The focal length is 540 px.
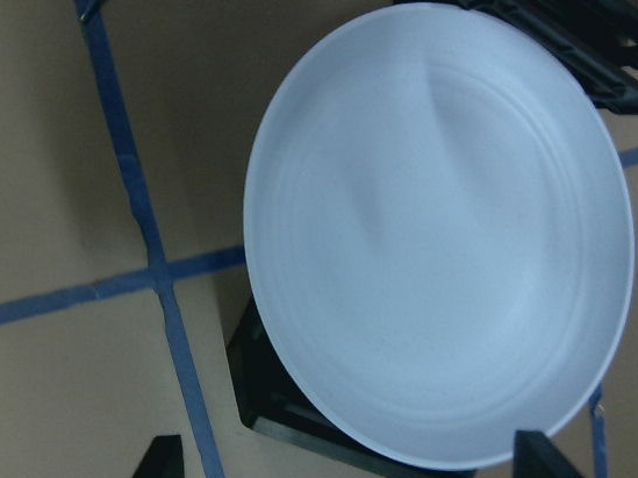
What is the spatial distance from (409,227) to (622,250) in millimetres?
105

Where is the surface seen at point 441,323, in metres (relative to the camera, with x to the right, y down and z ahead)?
(0.061, 0.043, 0.272)

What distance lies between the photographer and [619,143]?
12.55 inches

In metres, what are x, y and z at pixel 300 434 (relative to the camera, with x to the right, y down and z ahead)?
(-0.009, 0.091, 0.248)

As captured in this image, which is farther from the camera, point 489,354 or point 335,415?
point 489,354

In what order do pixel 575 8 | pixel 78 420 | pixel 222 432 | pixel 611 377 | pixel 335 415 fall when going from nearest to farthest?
pixel 335 415, pixel 575 8, pixel 78 420, pixel 222 432, pixel 611 377

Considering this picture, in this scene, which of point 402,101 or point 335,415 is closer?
point 335,415

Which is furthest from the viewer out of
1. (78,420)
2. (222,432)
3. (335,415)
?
(222,432)

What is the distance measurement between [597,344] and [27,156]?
28.0cm

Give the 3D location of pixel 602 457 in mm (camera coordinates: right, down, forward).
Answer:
(187, 144, 356)

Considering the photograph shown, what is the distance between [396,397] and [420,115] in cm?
13.3

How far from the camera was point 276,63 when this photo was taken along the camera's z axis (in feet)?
0.857

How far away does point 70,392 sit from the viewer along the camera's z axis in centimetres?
26.1

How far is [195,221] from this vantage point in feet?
0.864

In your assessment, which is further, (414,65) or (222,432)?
(222,432)

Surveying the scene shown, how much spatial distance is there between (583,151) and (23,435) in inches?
12.21

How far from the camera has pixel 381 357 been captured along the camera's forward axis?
0.261 metres

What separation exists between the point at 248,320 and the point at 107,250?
7.6 cm

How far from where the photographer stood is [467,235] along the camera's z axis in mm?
274

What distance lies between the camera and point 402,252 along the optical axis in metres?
0.265

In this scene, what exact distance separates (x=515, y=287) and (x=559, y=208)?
0.150ft

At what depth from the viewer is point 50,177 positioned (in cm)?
24.3

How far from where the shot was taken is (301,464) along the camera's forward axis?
0.985 ft
